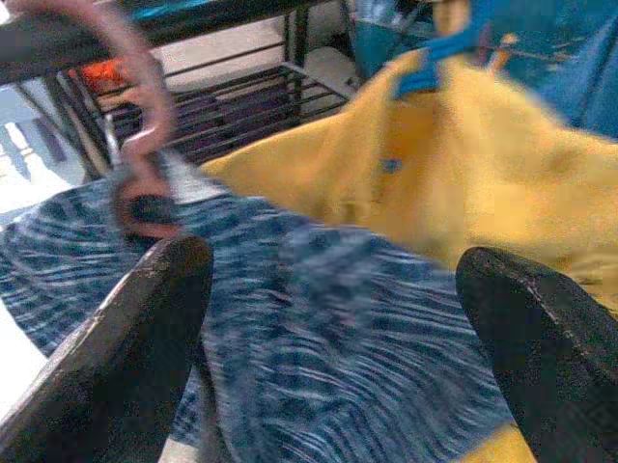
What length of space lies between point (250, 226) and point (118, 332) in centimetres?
12.4

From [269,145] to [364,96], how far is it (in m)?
0.069

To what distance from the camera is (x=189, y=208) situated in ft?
0.584

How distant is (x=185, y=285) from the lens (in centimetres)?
8.2

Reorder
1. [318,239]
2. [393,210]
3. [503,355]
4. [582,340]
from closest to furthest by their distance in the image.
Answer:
[582,340] < [503,355] < [318,239] < [393,210]

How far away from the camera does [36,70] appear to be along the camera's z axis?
5.55 inches

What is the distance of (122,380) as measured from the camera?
60 mm

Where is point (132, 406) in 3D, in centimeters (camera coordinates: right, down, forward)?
(-2.9, 2.8, 6.3)

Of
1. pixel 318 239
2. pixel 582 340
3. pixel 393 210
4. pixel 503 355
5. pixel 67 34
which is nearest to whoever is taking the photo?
pixel 582 340

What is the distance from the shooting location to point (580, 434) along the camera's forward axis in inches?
2.43

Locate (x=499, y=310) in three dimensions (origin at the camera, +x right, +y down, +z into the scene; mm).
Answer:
(41, 17, 84)

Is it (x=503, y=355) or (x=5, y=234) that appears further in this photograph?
(x=5, y=234)

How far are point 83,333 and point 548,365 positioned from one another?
79mm

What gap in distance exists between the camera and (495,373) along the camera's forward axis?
87 millimetres

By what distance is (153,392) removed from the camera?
0.069m

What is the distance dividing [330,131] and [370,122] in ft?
0.085

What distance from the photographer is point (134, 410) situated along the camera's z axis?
0.063 metres

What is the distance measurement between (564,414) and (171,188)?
0.524 feet

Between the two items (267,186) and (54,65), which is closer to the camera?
(54,65)

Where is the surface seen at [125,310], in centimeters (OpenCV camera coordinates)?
(-3.2, 1.3, 6.6)

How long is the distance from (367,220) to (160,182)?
0.128 m

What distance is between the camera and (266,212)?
0.185 metres

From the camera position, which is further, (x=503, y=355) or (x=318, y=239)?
(x=318, y=239)
